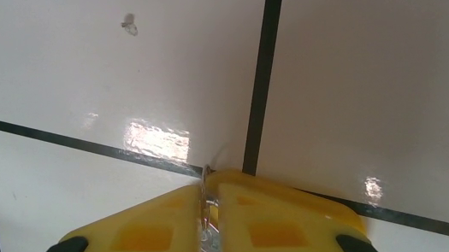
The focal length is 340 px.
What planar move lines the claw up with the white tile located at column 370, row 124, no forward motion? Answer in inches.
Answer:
1.6 inches to the right; 1.0 inches up.
